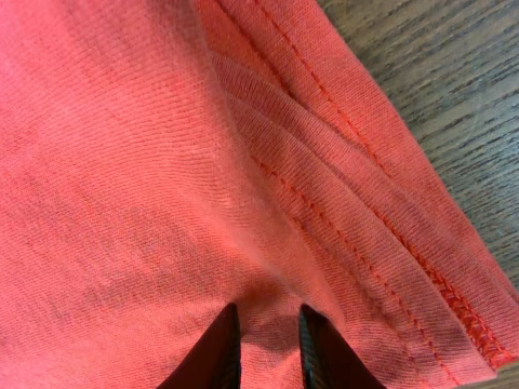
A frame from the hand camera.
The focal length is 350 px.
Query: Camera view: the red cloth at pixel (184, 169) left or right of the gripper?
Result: From what I can see, left.
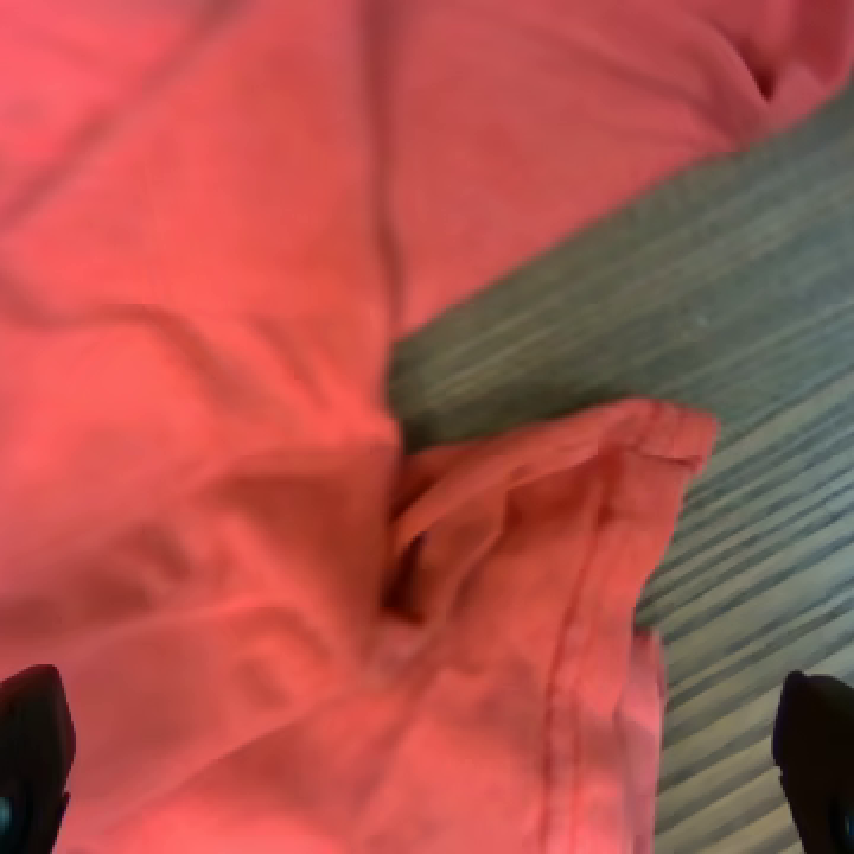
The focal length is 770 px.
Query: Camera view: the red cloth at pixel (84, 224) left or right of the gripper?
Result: From what I can see, left.
